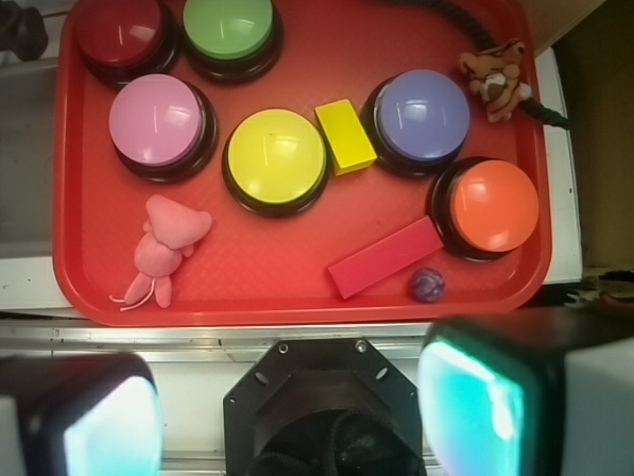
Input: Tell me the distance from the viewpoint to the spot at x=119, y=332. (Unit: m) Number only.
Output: 0.269
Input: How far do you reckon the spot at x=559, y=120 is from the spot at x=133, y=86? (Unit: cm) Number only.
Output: 36.0
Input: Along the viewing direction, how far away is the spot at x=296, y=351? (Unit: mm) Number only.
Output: 271
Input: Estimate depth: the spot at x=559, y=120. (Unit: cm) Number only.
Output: 30.7
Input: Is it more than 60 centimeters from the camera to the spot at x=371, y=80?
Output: no
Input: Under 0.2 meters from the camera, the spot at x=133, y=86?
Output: no
